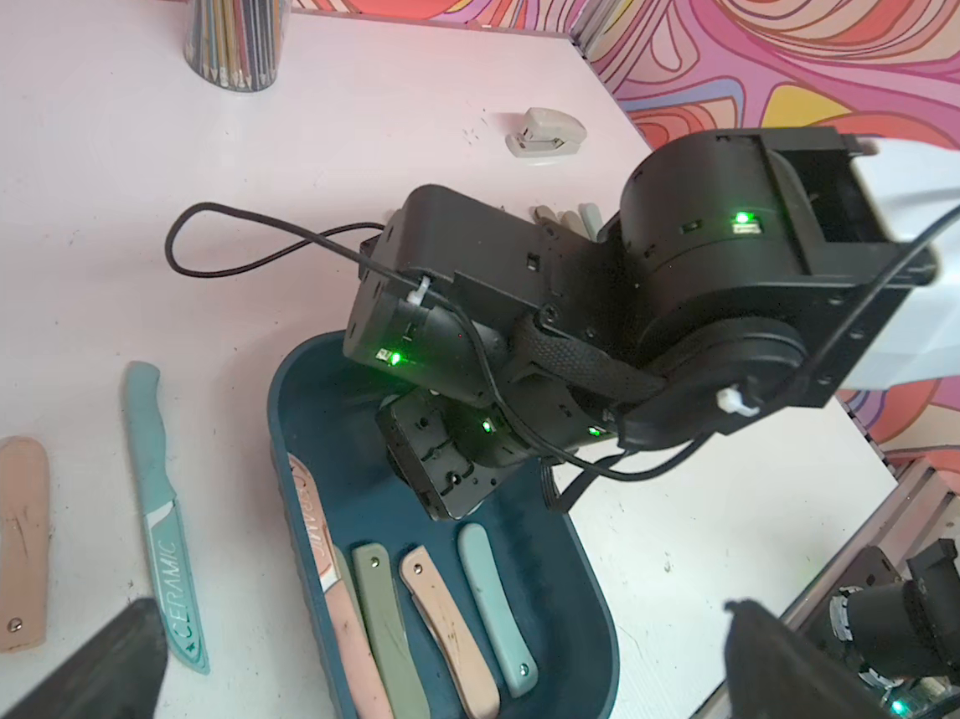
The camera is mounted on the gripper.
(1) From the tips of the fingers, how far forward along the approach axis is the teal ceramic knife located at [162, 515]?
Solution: About 169 millimeters
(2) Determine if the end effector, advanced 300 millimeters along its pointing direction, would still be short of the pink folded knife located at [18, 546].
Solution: No
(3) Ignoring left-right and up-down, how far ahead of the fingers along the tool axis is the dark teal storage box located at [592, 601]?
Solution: About 156 millimeters
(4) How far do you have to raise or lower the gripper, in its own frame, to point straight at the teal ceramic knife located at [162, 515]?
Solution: 147 millimeters down
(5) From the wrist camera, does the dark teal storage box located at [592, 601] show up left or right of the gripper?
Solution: Right
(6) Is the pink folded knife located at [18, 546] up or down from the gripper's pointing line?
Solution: Down
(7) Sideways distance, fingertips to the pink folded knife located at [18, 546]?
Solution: 209 millimeters left
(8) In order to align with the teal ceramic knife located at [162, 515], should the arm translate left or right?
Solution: Left
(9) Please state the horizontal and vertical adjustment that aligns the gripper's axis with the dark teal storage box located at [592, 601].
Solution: 90 millimeters right, then 197 millimeters down
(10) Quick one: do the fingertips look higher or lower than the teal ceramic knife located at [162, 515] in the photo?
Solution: Lower
